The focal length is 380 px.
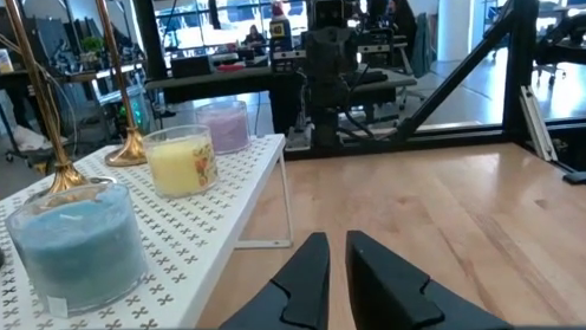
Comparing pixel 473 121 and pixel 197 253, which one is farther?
pixel 473 121

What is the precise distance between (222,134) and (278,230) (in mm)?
188

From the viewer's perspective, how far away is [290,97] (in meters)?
1.127

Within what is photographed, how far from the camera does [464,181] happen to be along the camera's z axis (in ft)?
1.920

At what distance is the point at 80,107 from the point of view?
5.031 m

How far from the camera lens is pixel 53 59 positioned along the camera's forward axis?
4.490 meters

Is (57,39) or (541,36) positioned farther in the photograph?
(57,39)

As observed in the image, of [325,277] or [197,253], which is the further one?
[197,253]

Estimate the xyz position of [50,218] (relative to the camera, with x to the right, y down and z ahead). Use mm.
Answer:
(-108, 24, 169)

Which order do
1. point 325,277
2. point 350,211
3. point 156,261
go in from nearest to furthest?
point 325,277 < point 156,261 < point 350,211

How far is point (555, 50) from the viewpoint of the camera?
71.9 centimetres

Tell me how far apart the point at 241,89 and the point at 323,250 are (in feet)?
3.500

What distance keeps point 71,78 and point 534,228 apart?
209.34 inches

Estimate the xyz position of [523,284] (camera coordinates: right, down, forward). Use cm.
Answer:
(21.6, 11.2, 34.8)

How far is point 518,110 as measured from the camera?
71.4 cm

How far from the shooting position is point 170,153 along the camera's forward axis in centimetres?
27.1

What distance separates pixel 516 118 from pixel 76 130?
4847mm

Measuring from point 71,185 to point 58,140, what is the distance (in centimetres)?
3.6

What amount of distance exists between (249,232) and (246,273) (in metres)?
0.094

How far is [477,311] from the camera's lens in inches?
2.40

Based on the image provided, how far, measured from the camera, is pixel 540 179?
0.559 metres

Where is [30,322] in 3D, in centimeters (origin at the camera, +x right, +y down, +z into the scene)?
(-11.3, 6.7, 16.1)

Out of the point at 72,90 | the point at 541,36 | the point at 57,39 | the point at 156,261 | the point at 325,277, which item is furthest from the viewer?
the point at 72,90
